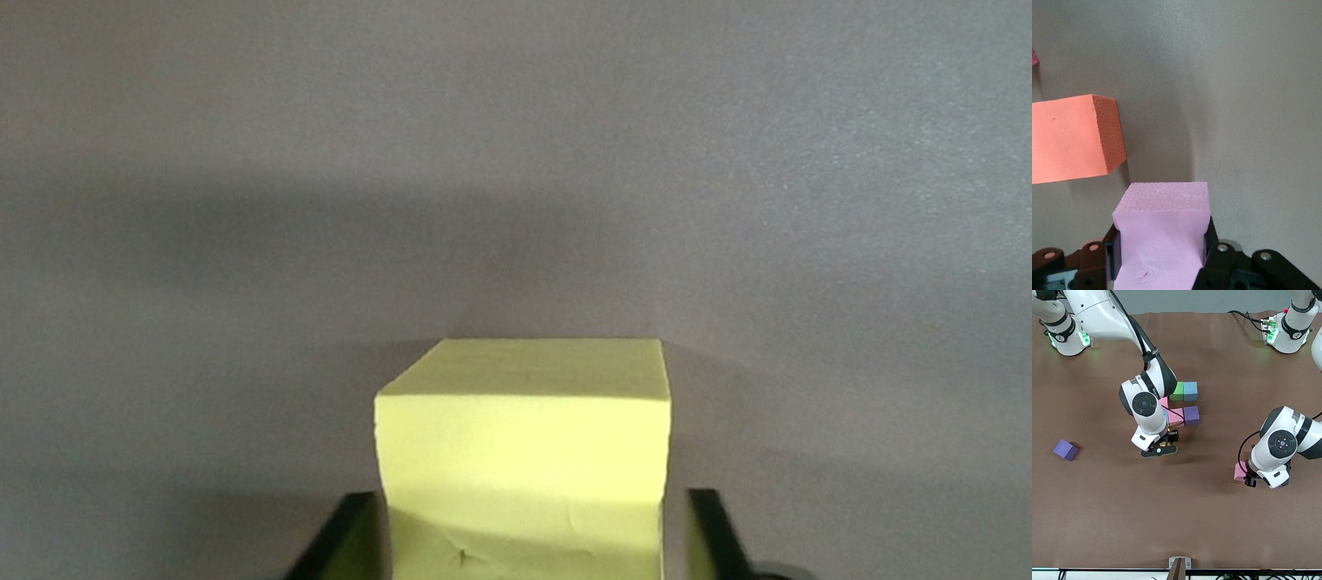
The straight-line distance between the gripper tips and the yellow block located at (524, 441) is 38 mm.
